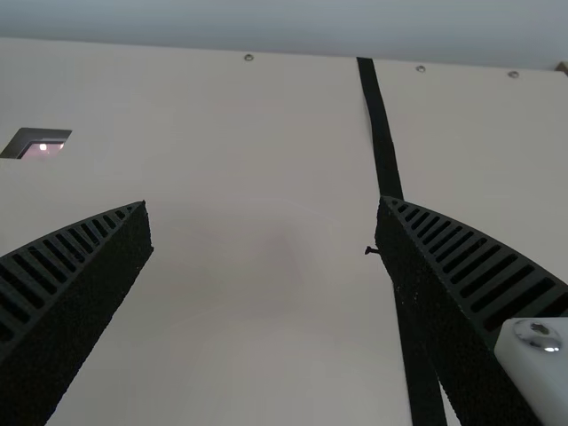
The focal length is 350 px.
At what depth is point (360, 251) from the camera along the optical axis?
12.81 inches

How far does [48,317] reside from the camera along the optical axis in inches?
2.84

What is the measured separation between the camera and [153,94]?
454 mm

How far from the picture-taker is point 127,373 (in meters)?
0.26

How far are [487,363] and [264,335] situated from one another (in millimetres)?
230

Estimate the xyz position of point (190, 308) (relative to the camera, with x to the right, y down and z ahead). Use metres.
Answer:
(-0.078, 0.079, 0.287)

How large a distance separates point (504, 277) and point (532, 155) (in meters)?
0.42

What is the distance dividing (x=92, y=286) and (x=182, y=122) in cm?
36.7

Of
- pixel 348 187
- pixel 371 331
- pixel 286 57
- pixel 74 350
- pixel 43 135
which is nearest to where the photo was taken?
pixel 74 350

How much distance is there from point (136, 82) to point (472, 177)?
44.0 centimetres

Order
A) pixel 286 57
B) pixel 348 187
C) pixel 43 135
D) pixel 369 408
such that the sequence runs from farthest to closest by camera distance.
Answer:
pixel 286 57
pixel 43 135
pixel 348 187
pixel 369 408

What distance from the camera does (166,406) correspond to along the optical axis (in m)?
0.24

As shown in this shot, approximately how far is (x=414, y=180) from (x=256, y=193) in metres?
0.17

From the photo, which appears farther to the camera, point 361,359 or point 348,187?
point 348,187

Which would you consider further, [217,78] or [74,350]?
[217,78]

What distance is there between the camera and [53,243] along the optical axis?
0.293ft

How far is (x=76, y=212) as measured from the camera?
33.9 cm

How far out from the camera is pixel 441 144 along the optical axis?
416mm

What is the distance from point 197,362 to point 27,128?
13.84 inches

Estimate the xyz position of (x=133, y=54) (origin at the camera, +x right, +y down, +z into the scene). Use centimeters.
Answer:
(-22.3, -23.3, 51.0)

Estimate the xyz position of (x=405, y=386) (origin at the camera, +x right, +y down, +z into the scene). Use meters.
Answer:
(0.090, 0.130, 0.259)

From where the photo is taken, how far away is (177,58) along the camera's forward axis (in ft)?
1.66
